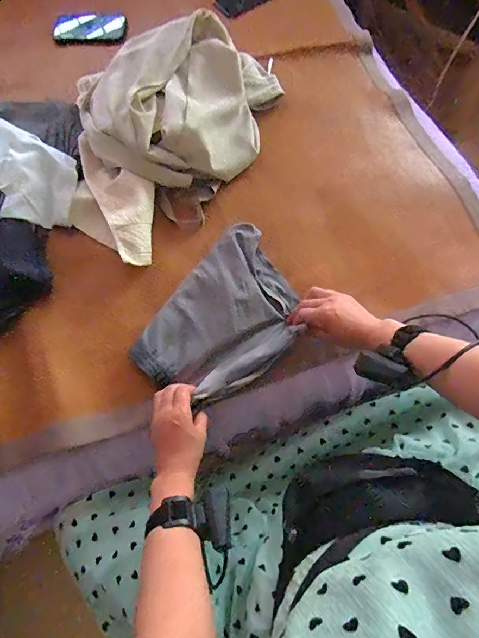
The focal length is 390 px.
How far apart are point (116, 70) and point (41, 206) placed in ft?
0.95

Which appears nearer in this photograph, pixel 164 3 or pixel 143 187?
pixel 143 187

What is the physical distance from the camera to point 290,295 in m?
0.66

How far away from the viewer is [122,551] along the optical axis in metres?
0.53

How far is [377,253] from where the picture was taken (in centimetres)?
69.0

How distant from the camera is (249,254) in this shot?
643 mm

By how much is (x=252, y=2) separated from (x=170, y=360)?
906 millimetres

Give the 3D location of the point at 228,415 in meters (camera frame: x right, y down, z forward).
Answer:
(-0.020, 0.169, 0.669)

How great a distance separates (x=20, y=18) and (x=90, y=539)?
1180 millimetres

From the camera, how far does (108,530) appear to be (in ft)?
1.82

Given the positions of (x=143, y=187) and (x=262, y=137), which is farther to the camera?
(x=262, y=137)

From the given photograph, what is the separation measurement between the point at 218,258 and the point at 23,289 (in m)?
0.34

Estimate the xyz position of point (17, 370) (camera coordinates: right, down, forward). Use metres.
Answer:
(-0.359, 0.084, 0.615)

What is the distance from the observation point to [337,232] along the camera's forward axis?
2.329 ft

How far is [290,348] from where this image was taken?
59.3cm

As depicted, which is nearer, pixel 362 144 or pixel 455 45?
pixel 362 144

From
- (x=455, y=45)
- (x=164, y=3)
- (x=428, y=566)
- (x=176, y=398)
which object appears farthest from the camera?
(x=455, y=45)

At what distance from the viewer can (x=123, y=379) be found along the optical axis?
61.8 cm

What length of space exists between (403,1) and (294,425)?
158.2 centimetres

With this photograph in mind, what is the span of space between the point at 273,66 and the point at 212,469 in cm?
81.2

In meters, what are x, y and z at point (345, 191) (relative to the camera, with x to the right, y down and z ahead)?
(0.198, -0.237, 0.734)

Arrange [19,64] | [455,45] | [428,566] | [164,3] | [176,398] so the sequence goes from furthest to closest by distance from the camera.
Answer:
[455,45]
[164,3]
[19,64]
[176,398]
[428,566]

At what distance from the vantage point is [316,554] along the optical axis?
383mm
